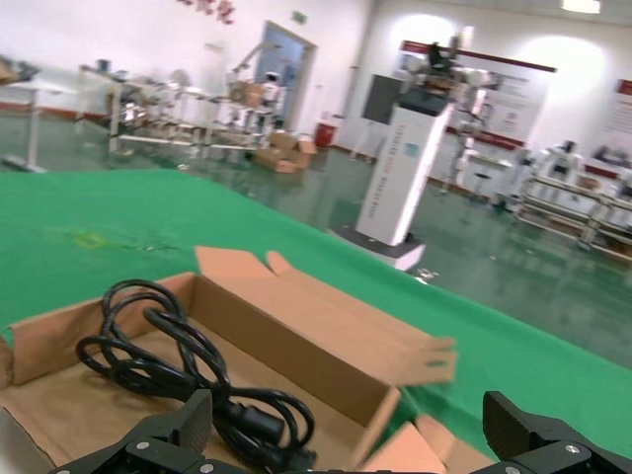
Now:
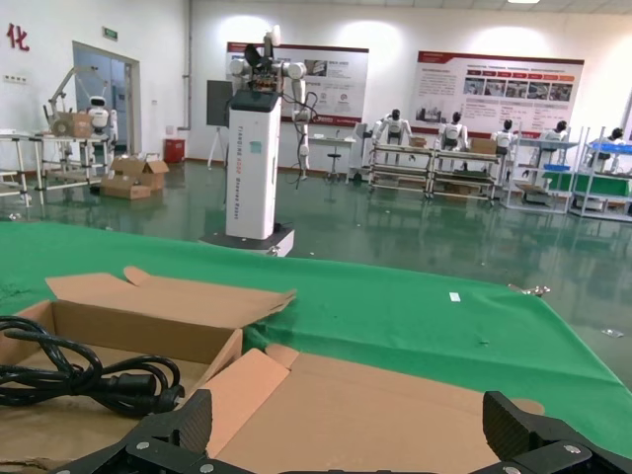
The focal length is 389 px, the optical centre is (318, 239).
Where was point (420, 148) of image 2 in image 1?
[588, 190]
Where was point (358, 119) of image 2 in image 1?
[521, 144]
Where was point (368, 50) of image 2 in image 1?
[556, 70]
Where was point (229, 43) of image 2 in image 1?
[405, 42]
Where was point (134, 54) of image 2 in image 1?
[315, 39]
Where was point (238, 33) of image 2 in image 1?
[416, 32]
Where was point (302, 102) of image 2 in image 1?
[474, 113]
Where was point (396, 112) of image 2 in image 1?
[570, 144]
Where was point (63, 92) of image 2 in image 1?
[247, 64]
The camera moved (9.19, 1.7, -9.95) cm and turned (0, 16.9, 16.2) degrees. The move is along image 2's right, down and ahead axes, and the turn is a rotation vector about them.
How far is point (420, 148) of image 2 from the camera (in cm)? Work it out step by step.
Same point in image 1: (588, 190)
Lens distortion: small
Without the rotation = (588, 190) rotated by (0, -16.9, -16.2) degrees = (425, 148)
Parallax in x = 425 − 420 = 5 px, too small to triangulate
Estimated depth ≈ 598.3 cm
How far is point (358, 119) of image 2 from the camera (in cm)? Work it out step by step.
Same point in image 1: (521, 144)
Lens distortion: small
Without the rotation = (521, 144) rotated by (0, -16.9, -16.2) degrees = (362, 119)
Parallax in x = 362 − 358 = 4 px, too small to triangulate
Estimated depth ≈ 650.1 cm
